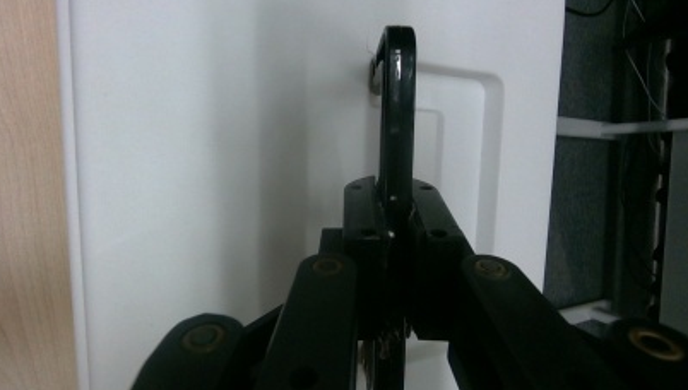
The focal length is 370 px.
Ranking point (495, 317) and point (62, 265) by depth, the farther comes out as point (62, 265).
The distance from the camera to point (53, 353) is two hundred thirty-four millimetres.
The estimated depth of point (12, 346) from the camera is two hundred twenty-five millimetres.
